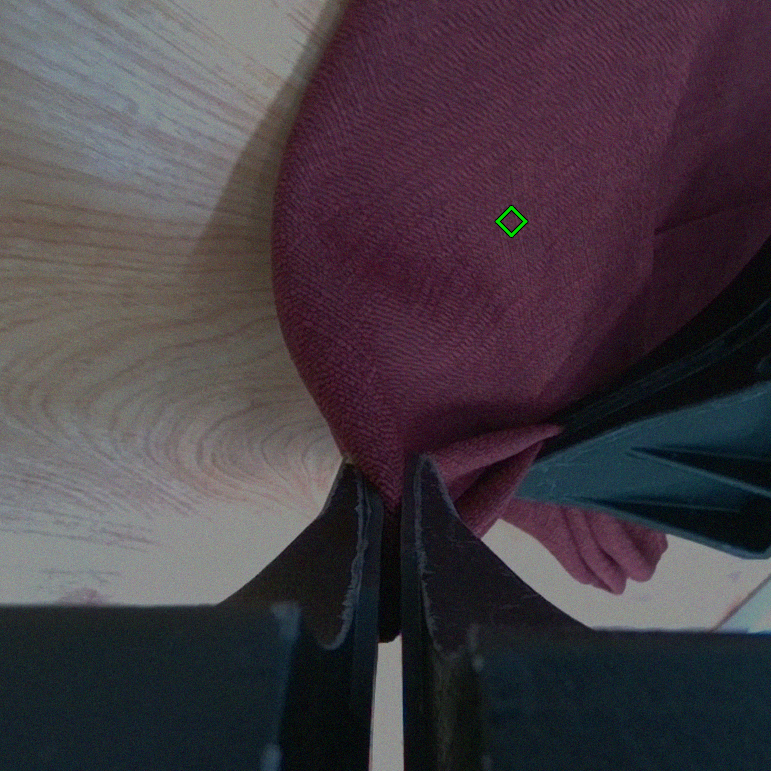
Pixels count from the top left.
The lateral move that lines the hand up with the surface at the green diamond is 2.8 cm right.
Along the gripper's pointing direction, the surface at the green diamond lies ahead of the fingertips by 6.1 cm.
